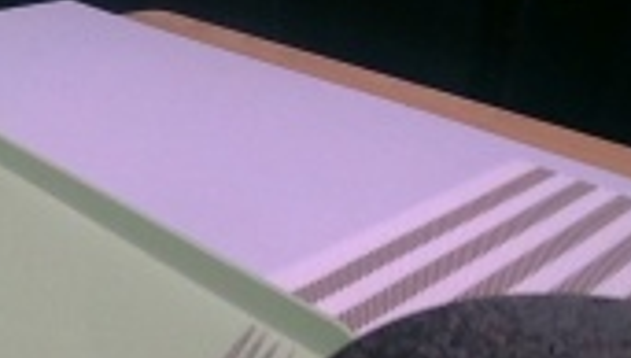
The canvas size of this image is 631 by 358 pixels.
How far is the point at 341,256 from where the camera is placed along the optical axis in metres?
0.34

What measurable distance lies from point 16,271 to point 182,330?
0.08m

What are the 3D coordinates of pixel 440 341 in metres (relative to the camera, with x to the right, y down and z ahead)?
(0.039, 0.052, 0.254)

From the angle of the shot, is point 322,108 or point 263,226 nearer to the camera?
point 263,226

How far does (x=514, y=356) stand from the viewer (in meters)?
0.26

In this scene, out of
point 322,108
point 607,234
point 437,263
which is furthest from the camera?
point 322,108

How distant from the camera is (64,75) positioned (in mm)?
553

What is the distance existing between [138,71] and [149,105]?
0.07 m

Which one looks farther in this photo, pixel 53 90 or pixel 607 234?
pixel 53 90

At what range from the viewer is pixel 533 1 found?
1875mm

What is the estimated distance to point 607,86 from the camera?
2.16m

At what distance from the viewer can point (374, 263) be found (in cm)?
33.9

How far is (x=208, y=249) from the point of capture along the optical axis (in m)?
0.31

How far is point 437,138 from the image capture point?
0.48 meters

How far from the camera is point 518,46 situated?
79.54 inches

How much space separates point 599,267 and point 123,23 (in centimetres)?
47.2

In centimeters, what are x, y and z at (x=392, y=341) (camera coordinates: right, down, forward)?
(2.4, 5.1, 25.0)

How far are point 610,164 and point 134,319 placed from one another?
31.3cm

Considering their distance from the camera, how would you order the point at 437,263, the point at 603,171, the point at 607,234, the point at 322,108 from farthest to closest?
1. the point at 322,108
2. the point at 603,171
3. the point at 607,234
4. the point at 437,263

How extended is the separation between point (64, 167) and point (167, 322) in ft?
0.42

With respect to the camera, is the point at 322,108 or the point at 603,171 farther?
the point at 322,108

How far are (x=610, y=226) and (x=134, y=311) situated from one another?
0.23 metres

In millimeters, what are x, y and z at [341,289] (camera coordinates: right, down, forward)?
(10, 44, 319)
